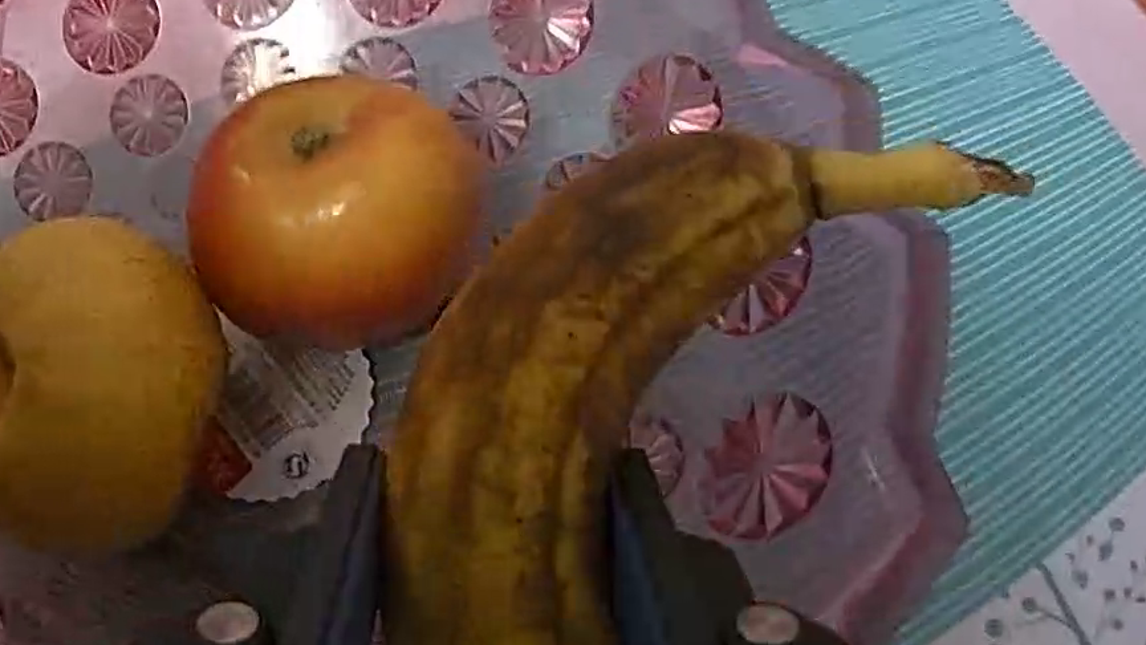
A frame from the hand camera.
If I put my fingers on the right side of the apple, from the camera's view, are they between the apple and the banana?
Options: yes | no
Answer:
yes
Which way could the apple slide in the image and risk hitting the banana, left or right?
Options: right | left
Answer:
right
When rendering a z-buffer whose values increase with distance from the camera, which has the smaller value, the apple or the banana?
Options: the apple | the banana
Answer:
the banana
Considering only the apple and the banana, is the banana in the foreground or the background?
Options: the foreground | the background
Answer:
the foreground
Cropping slivers off the image's upper edge, which object is lost sooner, the banana or the apple?
Options: the apple | the banana
Answer:
the apple
